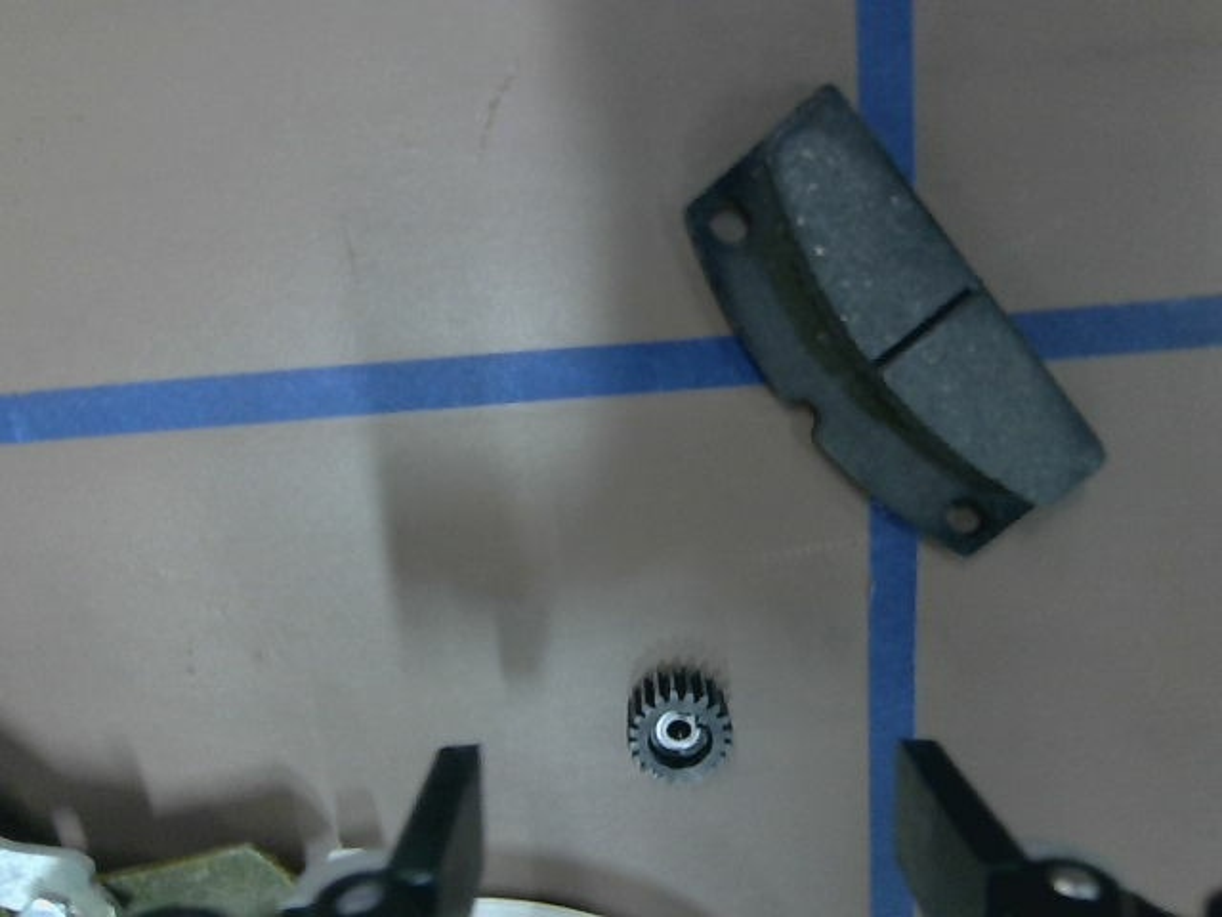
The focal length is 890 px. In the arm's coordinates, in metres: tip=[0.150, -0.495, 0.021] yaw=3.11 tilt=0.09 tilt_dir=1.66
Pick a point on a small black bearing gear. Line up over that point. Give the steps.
Small black bearing gear: pixel (678, 723)
Spot straight below the gripper: (676, 723)
Gap right in the picture ≈ 0.001 m
Gap up in the picture ≈ -0.001 m
Picture right, in the arm's axes = (cos(yaw), sin(yaw)) = (cos(3.11), sin(3.11)) = (-1.000, 0.032)
Picture up, in the arm's axes = (-sin(yaw), cos(yaw)) = (-0.032, -1.000)
Move = gap right · picture right + gap up · picture up = 0.001 · (-1.000, 0.032) + (-0.001) · (-0.032, -1.000) = (-0.001, 0.001) m
New position = tip + move = (0.150, -0.495) + (-0.001, 0.001) = (0.149, -0.494) m
Distance to move = √((-0.001)² + 0.001²) = 0.001 m
Lined up to begin with (within 0.02 m)? 0.001 < 0.02, so yes
